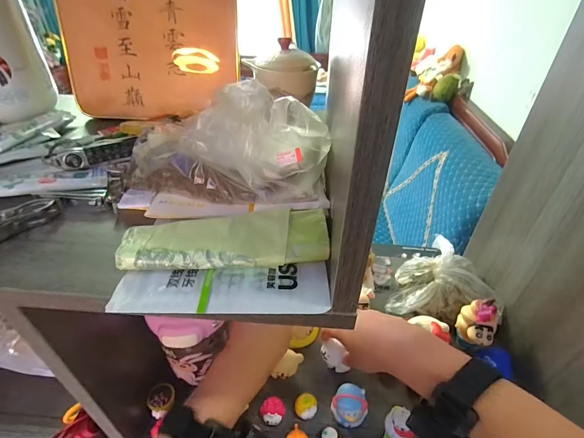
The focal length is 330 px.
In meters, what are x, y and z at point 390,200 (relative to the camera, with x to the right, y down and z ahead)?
(0.511, -0.093, 1.681)

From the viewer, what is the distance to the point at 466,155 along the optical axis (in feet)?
3.953

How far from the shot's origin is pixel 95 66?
40.0cm

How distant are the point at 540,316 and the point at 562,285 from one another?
5.5 centimetres

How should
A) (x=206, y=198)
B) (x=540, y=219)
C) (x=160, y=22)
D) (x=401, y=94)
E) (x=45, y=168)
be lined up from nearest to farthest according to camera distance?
(x=401, y=94) → (x=206, y=198) → (x=45, y=168) → (x=160, y=22) → (x=540, y=219)

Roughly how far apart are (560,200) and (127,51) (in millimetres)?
544

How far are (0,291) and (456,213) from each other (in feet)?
3.699

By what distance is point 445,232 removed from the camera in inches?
43.80

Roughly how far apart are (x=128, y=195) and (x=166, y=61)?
0.204m

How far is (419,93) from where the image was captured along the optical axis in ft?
5.652

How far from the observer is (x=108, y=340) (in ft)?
1.164

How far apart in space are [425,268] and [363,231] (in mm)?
420

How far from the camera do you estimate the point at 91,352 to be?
1.116 feet

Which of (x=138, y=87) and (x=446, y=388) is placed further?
(x=138, y=87)

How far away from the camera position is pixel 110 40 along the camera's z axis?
15.27 inches

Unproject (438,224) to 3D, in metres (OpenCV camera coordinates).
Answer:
(0.532, 0.020, 1.176)

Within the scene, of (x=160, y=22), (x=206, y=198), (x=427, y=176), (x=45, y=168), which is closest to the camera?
(x=206, y=198)

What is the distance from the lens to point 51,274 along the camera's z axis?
0.217 m

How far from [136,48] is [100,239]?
262 mm

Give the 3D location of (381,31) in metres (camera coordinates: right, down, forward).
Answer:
(0.029, -0.060, 0.107)

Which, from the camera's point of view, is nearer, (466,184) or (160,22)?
(160,22)

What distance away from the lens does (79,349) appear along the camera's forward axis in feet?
1.072

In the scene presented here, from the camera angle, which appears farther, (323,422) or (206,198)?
(323,422)
